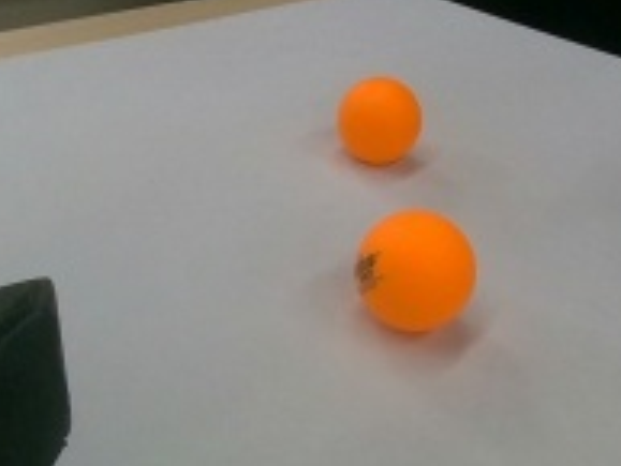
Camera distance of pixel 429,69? 45 centimeters
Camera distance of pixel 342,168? 33 centimeters
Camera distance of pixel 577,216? 32 centimeters
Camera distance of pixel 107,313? 23 centimeters
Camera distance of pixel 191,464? 19 centimeters
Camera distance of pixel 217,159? 33 centimeters
